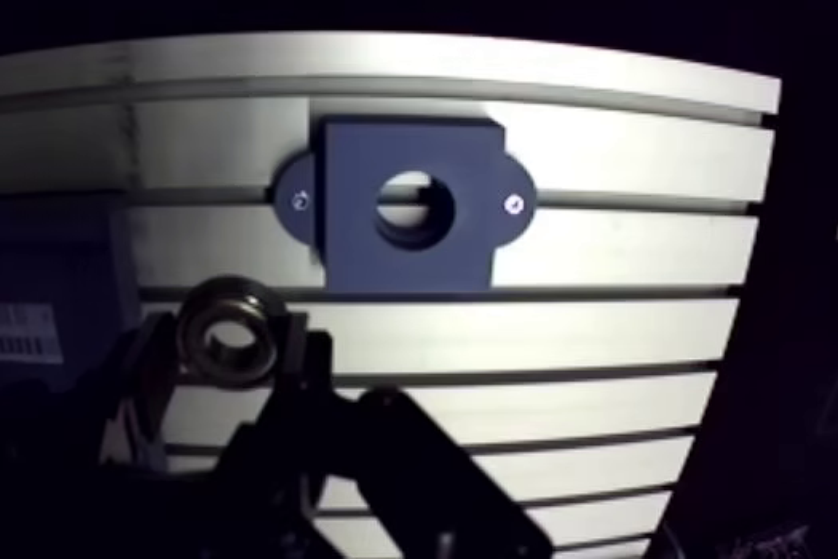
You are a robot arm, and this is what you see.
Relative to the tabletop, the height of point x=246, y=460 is 18.8 cm.
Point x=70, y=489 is 19.9 cm above the tabletop.
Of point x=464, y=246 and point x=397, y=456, point x=397, y=456 is higher.
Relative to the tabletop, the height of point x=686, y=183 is 0.0 cm.
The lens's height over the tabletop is 26.9 cm.
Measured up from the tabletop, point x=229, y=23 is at 0.0 cm.
